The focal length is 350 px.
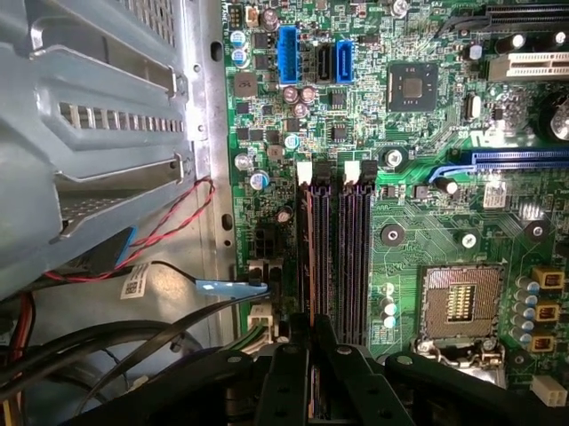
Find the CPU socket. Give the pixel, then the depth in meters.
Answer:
[458,301], 0.186 meters

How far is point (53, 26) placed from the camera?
0.554 feet

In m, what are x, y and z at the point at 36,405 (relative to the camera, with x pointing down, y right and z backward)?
(0.114, -0.150, -0.210)

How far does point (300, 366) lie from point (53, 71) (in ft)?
0.308

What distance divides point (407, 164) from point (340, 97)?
46 millimetres

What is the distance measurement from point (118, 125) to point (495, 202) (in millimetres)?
172

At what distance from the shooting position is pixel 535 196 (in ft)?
0.575

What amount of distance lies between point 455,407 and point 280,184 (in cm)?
11.5

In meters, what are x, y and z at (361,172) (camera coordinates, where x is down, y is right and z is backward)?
(-0.019, 0.033, -0.154)

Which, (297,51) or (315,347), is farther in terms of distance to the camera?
(297,51)

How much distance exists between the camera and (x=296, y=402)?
8.2 cm

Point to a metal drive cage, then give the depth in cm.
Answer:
[97, 133], 8.5 cm

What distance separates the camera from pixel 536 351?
0.193 meters

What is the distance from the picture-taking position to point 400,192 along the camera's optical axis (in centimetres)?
17.3

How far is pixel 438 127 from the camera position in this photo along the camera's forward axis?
0.166 m

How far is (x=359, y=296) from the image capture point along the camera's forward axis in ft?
0.589

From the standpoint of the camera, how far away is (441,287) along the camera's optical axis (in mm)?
183

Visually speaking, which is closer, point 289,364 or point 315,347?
point 289,364

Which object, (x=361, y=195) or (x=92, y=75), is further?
(x=361, y=195)
